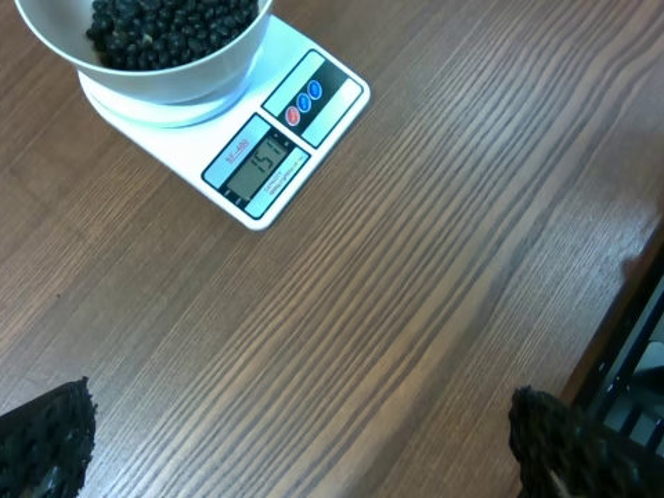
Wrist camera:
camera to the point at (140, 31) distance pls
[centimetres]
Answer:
31.1 cm
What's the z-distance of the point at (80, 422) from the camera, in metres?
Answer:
0.089 m
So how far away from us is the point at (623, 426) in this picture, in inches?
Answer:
12.7 in
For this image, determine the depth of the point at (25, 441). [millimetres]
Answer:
71 mm
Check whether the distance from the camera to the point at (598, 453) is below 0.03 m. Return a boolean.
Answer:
False
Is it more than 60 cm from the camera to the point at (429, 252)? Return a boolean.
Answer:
False
